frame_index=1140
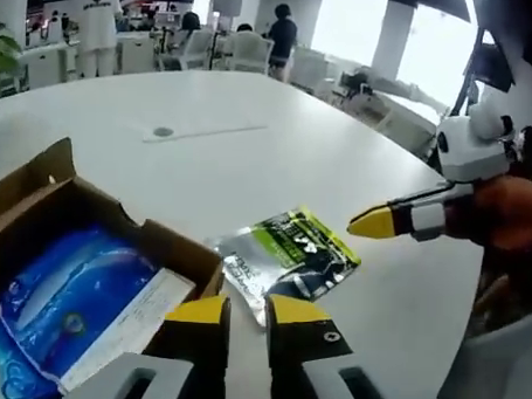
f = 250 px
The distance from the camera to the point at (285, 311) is 95 millimetres.
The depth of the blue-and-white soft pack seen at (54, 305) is 107 millimetres.
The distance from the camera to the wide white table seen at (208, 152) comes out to 420 millimetres.
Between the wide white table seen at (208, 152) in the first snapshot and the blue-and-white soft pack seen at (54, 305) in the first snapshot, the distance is 351 millimetres.
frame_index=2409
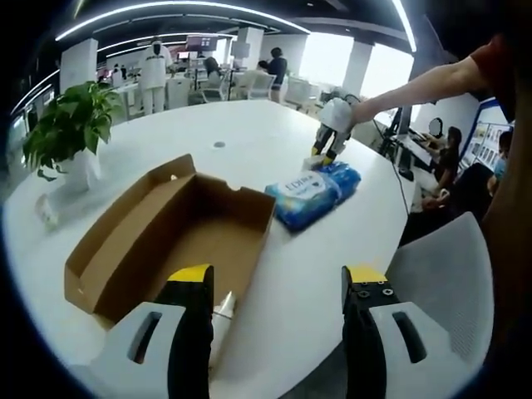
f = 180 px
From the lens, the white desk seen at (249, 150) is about 561 millimetres away.
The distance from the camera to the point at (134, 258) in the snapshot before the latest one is 169 millimetres.
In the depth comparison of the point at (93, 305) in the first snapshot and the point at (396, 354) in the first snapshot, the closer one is the point at (93, 305) in the first snapshot.
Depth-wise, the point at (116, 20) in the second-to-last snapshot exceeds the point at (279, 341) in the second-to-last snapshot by 1664 millimetres.
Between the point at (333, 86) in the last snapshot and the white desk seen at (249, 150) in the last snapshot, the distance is 4949 millimetres.
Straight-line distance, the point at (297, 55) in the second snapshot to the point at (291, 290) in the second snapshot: 6134 millimetres.
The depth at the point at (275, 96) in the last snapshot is 3099 millimetres.
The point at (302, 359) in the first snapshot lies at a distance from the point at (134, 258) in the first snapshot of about 153 millimetres.
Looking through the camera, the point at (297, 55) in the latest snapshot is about 4335 millimetres away.
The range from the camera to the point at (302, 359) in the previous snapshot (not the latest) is 65 millimetres.
